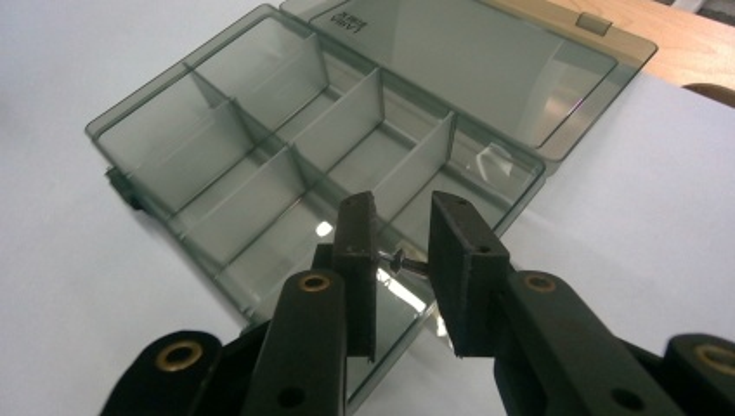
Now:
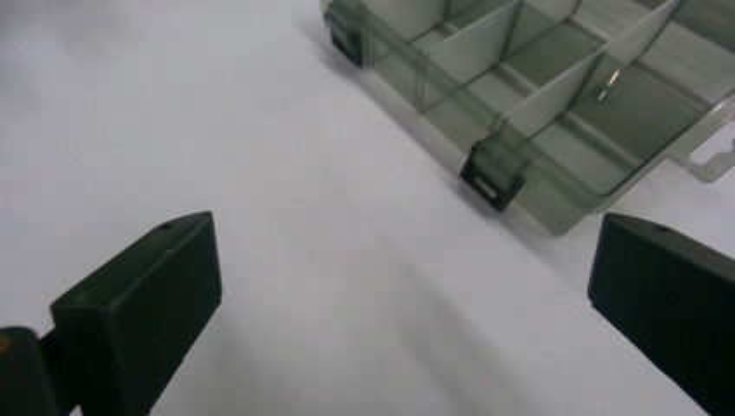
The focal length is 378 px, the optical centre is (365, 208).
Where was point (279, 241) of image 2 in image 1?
out of view
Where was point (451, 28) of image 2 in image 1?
[262, 154]
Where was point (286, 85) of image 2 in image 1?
[94, 250]
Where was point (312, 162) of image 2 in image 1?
[113, 344]
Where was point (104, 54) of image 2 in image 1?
out of view
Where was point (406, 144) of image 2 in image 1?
[210, 307]
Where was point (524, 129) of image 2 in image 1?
hidden
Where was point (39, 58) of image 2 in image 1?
out of view
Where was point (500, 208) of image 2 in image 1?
hidden
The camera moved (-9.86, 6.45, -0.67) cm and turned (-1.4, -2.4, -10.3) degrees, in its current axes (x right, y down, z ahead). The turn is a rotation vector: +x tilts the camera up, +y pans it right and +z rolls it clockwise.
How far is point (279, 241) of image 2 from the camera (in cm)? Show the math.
Same point in image 1: out of view, so can't triangulate
Depth by eye ≈ 17.8 cm
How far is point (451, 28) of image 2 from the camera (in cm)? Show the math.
Same point in image 1: (262, 154)
Lens distortion: small
With the camera's turn undone = (262, 154) rotated by (1.4, 2.4, 10.3) degrees = (290, 129)
Disparity in x = 290 − 451 = -161 px
Pixels from centre = 290 − 365 = -75 px
Depth = (focal length × move right − pixels from centre × move ahead) ÷ disparity = (378 × (-9.86) − (-75) × (-0.67)) ÷ (-161) = (-3727.08 − 50.25) ÷ (-161) = -3777.33 ÷ (-161) = 23.5 cm
